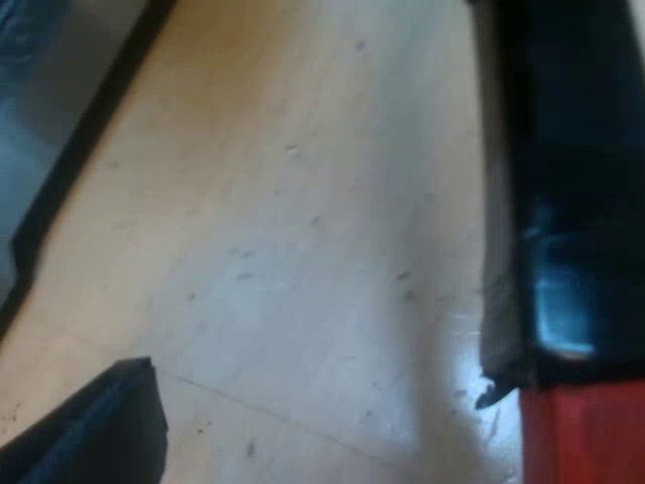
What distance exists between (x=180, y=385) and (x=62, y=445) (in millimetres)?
124

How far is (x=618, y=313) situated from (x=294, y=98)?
0.180 metres

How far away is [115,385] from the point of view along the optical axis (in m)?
0.102

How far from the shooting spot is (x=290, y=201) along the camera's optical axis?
0.225m

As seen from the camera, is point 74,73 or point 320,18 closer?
point 74,73

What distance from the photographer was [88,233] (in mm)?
228

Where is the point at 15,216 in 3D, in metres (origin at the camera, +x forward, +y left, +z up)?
(0.200, 0.102, 0.014)

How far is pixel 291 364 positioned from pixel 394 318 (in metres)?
0.038

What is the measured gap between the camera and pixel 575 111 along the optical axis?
90 mm

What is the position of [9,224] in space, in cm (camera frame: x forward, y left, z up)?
(19.9, 10.4, 1.1)

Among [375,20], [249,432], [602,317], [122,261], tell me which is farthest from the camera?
[375,20]

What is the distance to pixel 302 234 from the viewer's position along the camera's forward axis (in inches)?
8.67

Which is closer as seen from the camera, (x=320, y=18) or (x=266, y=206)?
(x=266, y=206)

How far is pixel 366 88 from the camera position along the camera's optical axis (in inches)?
9.33

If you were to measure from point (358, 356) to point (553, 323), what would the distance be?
127 mm

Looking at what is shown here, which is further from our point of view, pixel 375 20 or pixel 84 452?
pixel 375 20

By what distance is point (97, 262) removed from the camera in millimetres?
224

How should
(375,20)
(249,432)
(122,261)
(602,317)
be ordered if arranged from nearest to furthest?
(602,317) → (249,432) → (122,261) → (375,20)

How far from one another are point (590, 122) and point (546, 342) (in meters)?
0.033

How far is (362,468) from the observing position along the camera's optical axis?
7.60 inches

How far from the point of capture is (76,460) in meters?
0.085

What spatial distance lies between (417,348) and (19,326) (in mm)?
140

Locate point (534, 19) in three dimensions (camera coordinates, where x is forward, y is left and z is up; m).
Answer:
(0.095, -0.031, 0.037)
